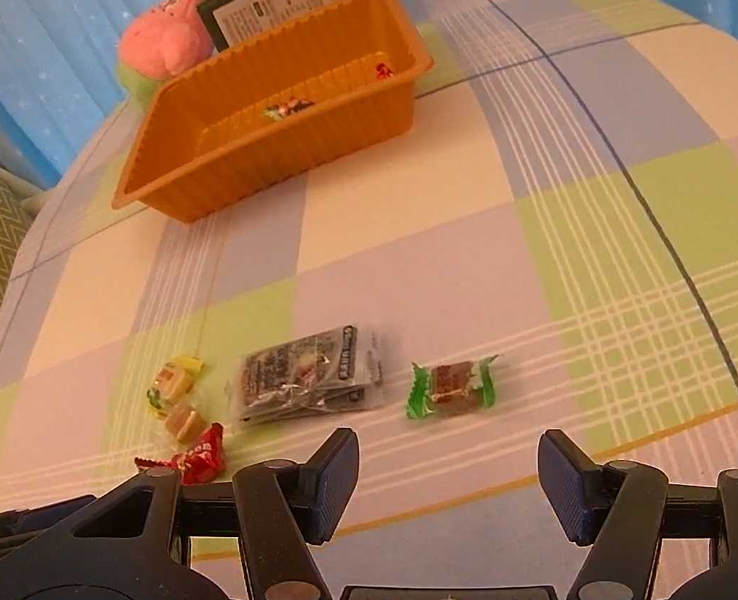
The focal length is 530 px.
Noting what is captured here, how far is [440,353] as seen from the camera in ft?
0.861

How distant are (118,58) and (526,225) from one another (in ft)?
2.063

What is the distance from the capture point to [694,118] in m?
0.300

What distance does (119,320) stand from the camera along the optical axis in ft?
1.294

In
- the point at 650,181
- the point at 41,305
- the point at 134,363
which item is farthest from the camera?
the point at 41,305

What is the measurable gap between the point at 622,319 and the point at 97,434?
1.082ft

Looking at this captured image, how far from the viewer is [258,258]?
0.371 metres

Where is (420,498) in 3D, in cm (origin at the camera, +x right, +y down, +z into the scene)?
(2.1, 8.5, 21.8)

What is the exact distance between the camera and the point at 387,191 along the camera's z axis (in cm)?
36.3

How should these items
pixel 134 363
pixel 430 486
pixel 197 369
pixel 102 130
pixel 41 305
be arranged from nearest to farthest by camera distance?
1. pixel 430 486
2. pixel 197 369
3. pixel 134 363
4. pixel 41 305
5. pixel 102 130

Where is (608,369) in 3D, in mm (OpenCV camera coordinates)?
(106, 31, 220)

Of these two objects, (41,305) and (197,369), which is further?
(41,305)

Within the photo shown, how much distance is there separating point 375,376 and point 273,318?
9.8cm

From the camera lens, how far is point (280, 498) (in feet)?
0.277

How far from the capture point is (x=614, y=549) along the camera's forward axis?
6.2 centimetres

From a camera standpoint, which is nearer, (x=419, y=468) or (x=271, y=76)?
(x=419, y=468)

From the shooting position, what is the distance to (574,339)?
23.7 cm

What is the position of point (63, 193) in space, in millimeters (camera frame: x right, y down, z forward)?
(-427, -145, 643)

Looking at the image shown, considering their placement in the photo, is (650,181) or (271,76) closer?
(650,181)

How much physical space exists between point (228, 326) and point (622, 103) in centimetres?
31.3

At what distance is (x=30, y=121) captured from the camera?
120.4 centimetres

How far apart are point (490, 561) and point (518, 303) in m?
0.129

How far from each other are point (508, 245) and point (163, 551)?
0.846 feet
